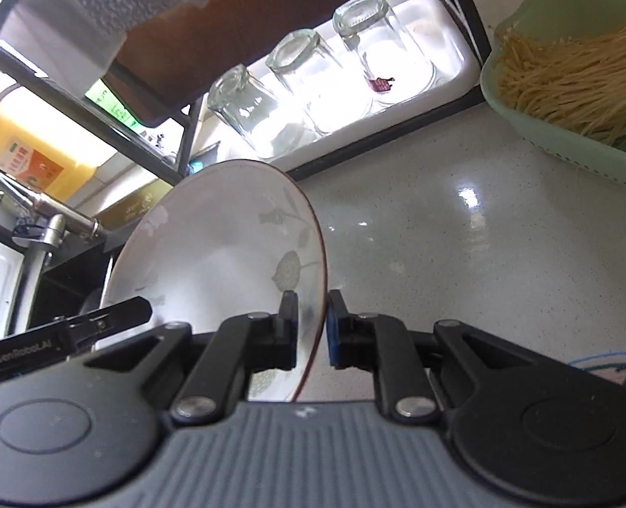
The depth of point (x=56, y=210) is 539 millimeters.
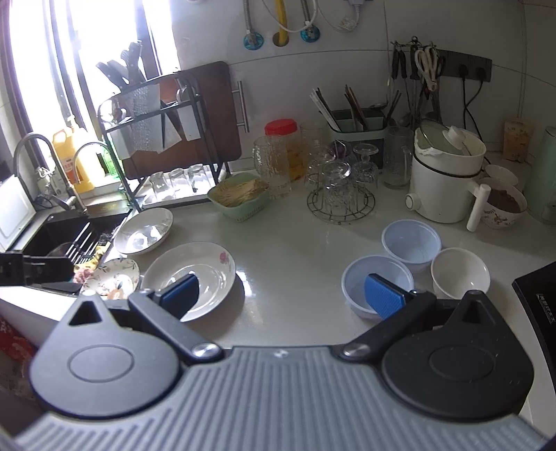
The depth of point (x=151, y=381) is 41 millimeters.
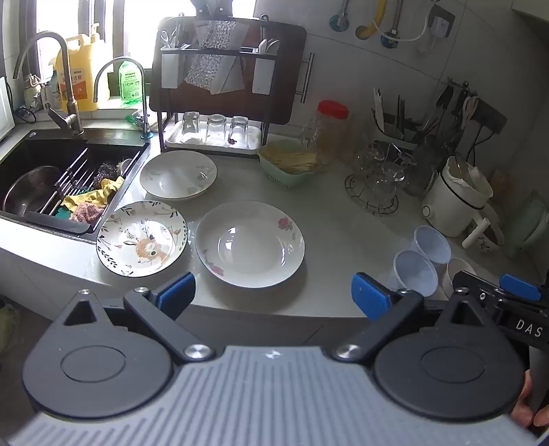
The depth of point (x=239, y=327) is 430 millimeters.
